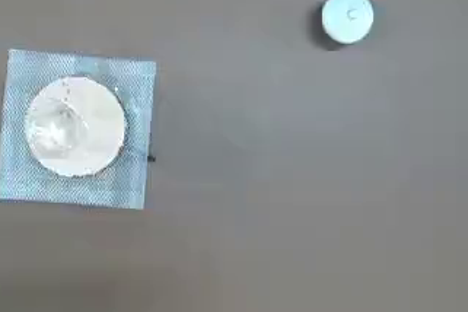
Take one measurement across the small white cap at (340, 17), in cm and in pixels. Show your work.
Real size: about 5.0 cm
Edges: (322, 17), (372, 17)
Apparent size = 372 - 322 = 50 px
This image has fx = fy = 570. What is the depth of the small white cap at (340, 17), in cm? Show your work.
Distance from the camera = focal length * real size / apparent size = 570 * 5.0 / 50 = 57.0 cm
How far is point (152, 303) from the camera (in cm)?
60.9
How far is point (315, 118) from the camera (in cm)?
60.5
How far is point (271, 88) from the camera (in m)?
0.605
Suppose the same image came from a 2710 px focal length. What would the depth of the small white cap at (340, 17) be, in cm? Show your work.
Distance from the camera = focal length * real size / apparent size = 2710 * 5.0 / 50 = 271.0 cm
